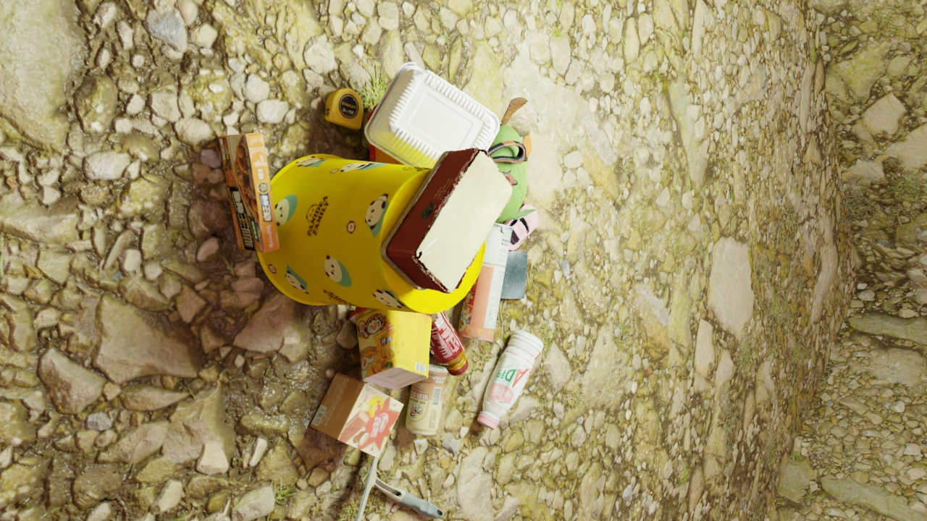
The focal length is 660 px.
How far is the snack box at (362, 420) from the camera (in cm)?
103.9
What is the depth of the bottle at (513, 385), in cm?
130.7
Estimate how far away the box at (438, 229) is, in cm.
78.9
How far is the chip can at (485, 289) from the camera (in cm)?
122.3
